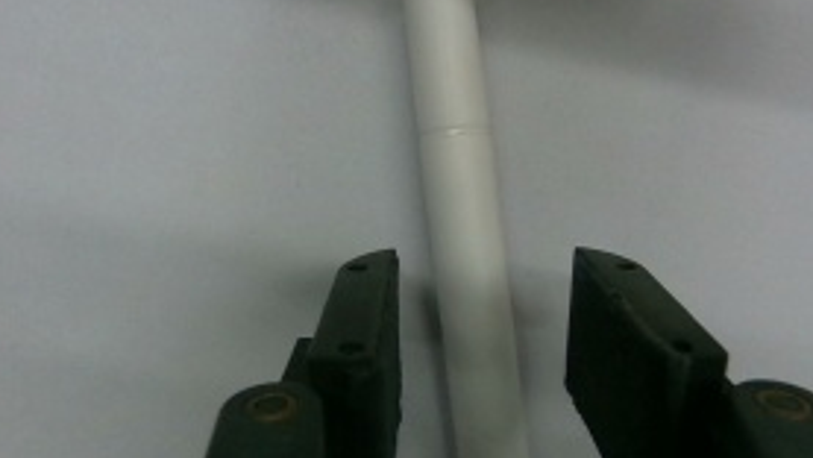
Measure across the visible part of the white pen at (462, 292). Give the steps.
Real span: about 1.4 cm
Edge pixels: (434, 296), (510, 287)
Apparent span = sqrt((510 - 434)^2 + (296 - 287)^2) = 77 px
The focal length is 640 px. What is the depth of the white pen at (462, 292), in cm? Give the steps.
Depth = focal length * real span / apparent span = 640 * 1.4 / 77 = 11.6 cm
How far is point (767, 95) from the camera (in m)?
0.12
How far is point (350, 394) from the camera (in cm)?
6.9
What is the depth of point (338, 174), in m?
0.12
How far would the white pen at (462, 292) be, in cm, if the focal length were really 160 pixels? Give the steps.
Depth = focal length * real span / apparent span = 160 * 1.4 / 77 = 2.9 cm
